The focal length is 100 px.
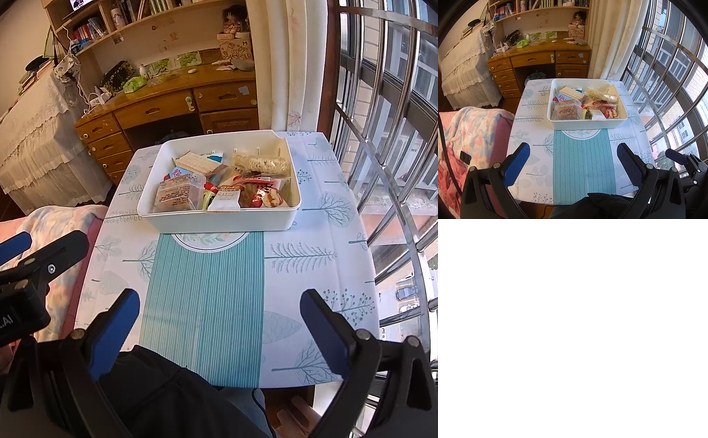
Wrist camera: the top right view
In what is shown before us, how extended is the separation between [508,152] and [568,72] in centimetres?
97.2

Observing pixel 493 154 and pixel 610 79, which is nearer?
pixel 493 154

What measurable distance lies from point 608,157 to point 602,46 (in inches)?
23.05

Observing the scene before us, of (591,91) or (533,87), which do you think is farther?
(533,87)

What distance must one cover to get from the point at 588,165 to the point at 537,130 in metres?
0.256

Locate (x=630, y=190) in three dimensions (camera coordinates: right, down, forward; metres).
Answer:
(0.233, 0.303, 0.281)

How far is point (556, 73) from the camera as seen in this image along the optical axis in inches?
42.57

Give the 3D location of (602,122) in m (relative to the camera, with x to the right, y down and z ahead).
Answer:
(0.114, 0.030, 0.381)

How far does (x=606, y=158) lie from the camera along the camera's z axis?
14.41 inches

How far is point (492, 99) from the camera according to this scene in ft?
3.788

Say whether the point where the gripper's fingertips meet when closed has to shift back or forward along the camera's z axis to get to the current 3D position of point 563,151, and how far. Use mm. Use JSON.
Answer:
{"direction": "forward", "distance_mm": 248}

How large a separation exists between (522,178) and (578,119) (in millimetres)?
310

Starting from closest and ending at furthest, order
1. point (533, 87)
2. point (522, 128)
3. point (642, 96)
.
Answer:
point (522, 128) → point (533, 87) → point (642, 96)

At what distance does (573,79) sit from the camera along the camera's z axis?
49.9 cm

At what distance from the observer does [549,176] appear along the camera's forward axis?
31.9 centimetres

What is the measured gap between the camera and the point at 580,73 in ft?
3.566

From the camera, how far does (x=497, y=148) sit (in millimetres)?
521

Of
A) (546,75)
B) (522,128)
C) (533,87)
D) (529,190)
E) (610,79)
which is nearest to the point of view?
(529,190)

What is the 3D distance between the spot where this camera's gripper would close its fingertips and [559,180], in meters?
0.274

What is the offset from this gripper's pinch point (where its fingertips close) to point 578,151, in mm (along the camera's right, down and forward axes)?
(23, 110, 251)

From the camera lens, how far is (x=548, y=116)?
0.370 meters

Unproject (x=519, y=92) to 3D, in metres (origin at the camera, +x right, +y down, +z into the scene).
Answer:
(-0.719, -0.292, 1.264)

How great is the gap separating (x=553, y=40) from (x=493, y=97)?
3.642 feet

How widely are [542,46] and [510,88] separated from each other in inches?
27.15

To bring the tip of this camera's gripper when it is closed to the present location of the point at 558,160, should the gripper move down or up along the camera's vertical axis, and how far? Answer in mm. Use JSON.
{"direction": "down", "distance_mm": 136}

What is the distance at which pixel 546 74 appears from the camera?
1.429m

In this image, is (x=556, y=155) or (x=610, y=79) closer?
(x=556, y=155)
